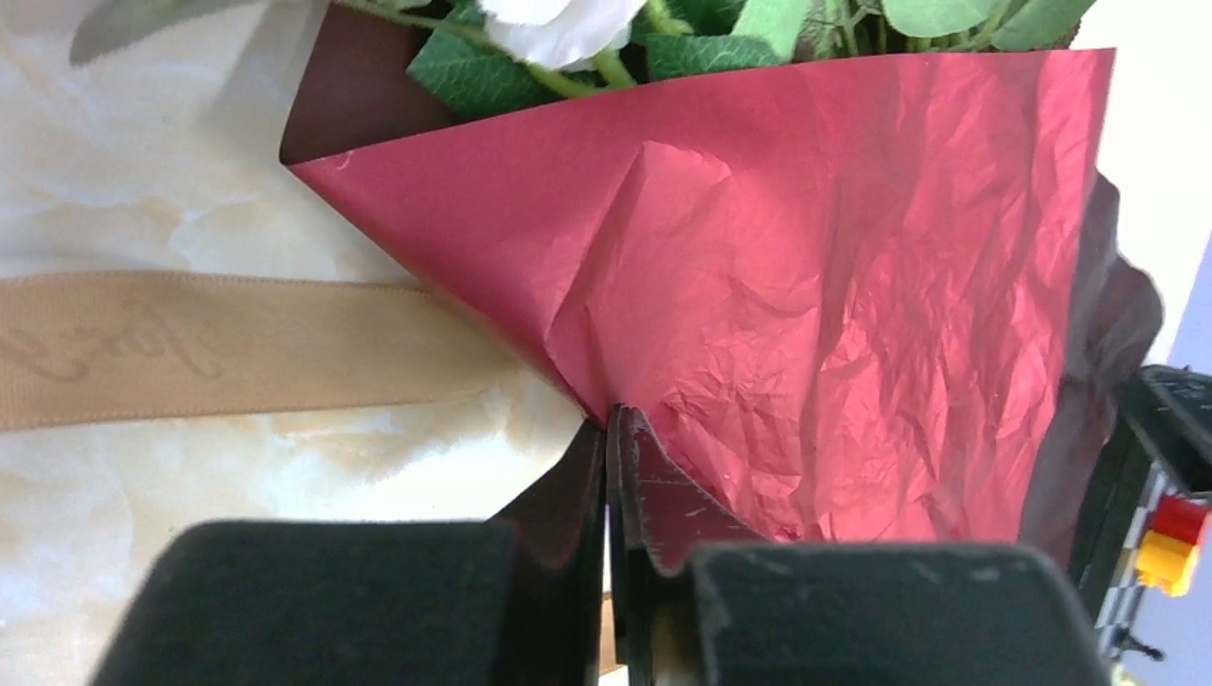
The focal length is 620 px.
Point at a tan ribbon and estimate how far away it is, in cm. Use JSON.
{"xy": [127, 343], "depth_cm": 10.6}
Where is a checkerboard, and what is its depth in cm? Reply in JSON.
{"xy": [1121, 603], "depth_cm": 54.6}
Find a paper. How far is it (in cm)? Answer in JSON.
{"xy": [763, 246], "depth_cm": 16.1}
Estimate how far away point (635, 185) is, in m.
0.130
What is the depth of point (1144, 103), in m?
0.411
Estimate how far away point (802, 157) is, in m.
0.158
